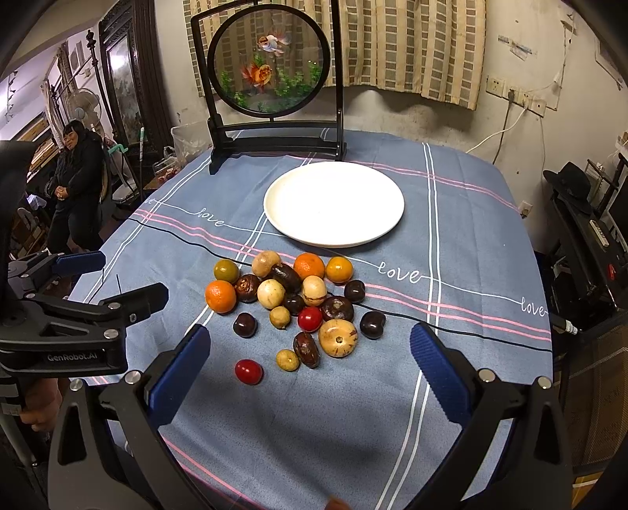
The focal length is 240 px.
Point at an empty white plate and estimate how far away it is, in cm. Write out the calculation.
Location: (334, 204)
Edges: (263, 204), (404, 204)
Apparent size = 404 - 263 = 141 px
Actual size ≈ 25.5 cm
Depth = focal length * actual size / apparent size = 240 * 25.5 / 141 = 43.4 cm
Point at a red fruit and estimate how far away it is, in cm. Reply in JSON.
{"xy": [248, 372], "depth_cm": 24.6}
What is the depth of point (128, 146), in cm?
133.1
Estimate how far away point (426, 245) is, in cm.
36.7
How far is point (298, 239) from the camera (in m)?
0.36
